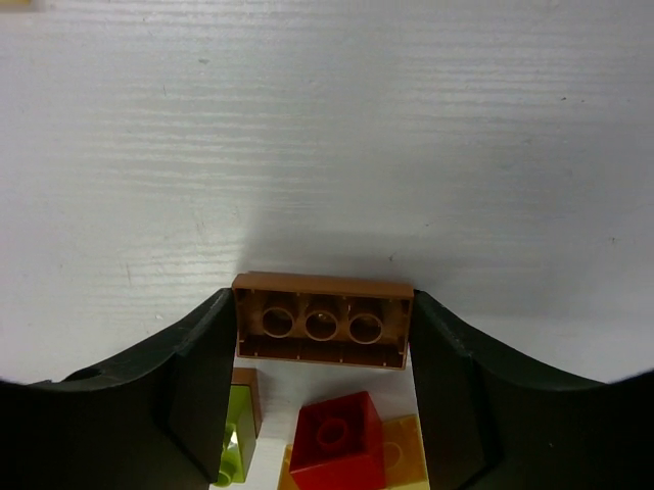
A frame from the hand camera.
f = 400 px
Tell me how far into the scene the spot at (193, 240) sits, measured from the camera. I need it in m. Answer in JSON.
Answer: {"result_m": 0.149}
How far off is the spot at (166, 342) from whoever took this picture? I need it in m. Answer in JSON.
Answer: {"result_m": 0.095}
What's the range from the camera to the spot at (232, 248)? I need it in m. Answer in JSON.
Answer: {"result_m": 0.149}
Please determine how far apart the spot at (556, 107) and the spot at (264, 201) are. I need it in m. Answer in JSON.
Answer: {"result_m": 0.098}
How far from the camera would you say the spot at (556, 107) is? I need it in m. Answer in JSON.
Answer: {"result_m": 0.122}
